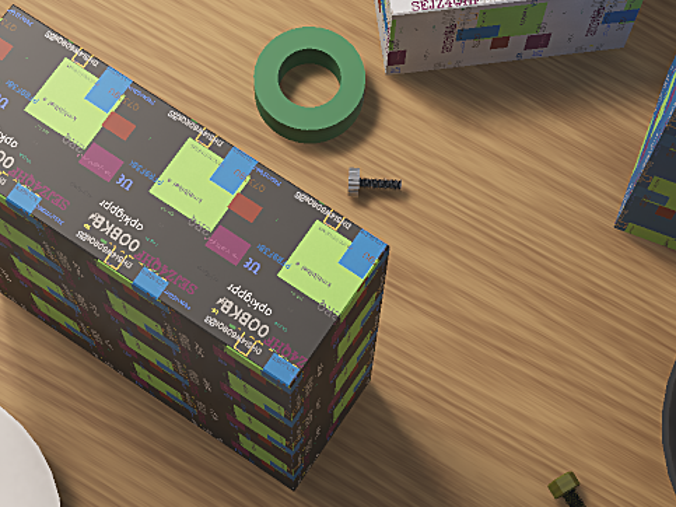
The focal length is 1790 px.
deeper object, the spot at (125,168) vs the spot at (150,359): The spot at (150,359)
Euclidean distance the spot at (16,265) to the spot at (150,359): 2.8 inches
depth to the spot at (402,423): 34.1 inches
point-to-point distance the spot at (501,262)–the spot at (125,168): 10.8 inches
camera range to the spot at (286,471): 32.1 inches
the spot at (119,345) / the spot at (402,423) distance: 5.9 inches
